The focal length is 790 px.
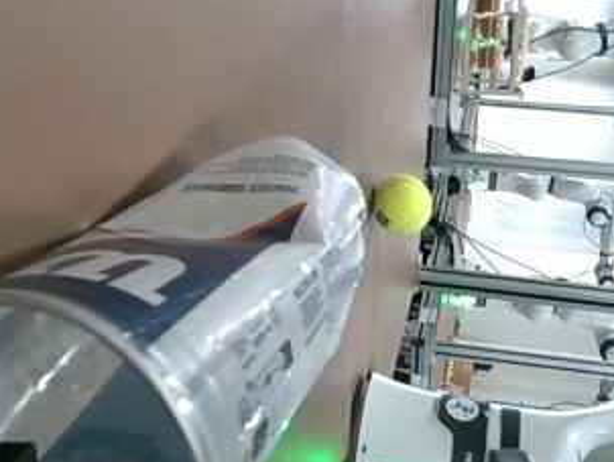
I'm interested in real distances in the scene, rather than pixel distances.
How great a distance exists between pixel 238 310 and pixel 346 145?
512mm

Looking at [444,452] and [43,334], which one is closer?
[43,334]

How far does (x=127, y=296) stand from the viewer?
0.160m

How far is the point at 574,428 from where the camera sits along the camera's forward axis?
879mm

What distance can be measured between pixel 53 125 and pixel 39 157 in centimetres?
1.1

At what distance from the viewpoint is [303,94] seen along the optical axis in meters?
0.514

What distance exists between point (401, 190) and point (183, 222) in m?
0.655

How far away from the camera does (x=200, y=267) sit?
0.188m

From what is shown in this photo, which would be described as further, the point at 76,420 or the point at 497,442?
the point at 497,442

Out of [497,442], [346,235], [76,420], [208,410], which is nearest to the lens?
[208,410]

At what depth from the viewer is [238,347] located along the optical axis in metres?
0.172

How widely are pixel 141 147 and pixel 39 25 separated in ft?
0.252

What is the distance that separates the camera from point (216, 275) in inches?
7.38

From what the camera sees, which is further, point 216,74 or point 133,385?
point 216,74

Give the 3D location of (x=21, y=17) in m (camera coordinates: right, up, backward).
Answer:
(-0.075, 0.056, -0.204)

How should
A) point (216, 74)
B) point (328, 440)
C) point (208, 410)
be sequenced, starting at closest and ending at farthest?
1. point (208, 410)
2. point (216, 74)
3. point (328, 440)

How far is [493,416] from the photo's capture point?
0.888m

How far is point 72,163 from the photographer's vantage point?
237mm

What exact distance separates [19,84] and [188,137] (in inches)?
4.83

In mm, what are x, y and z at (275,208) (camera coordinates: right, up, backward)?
(-10, 7, -246)

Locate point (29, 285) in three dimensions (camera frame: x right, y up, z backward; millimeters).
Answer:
(-55, -11, -158)

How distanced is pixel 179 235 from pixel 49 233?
0.126ft

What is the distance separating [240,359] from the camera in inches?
6.71
